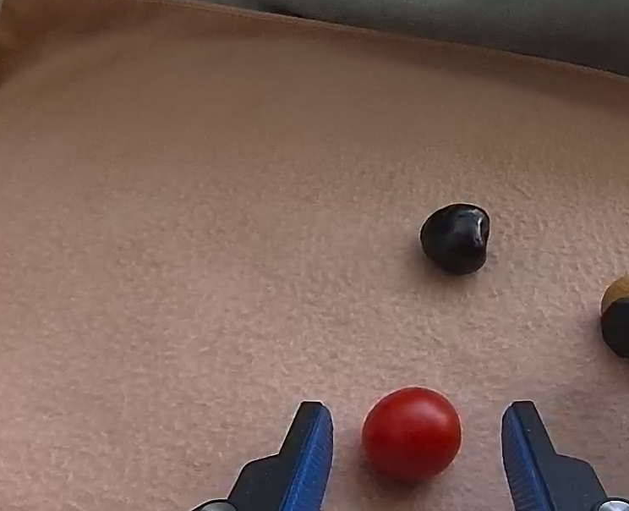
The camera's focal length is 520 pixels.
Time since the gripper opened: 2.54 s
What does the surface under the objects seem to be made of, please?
It seems to be made of a soft, slightly fuzzy fabric.
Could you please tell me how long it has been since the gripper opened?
It has been 2.54 s since the gripper opened.
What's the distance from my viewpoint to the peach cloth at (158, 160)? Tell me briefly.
Measured from the camera, the peach cloth at (158, 160) is 20.6 cm away.
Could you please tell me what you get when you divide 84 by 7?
Dividing 84 by 7 gives 12.
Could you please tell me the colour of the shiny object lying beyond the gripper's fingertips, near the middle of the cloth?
Black
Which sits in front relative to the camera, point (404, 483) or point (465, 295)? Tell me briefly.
Of point (404, 483) and point (465, 295), the camera is closer to point (404, 483).
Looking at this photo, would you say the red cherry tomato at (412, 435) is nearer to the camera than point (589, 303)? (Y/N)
Y
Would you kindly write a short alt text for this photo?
A robot gripper reaches towards small objects resting on a plain, soft-looking surface.
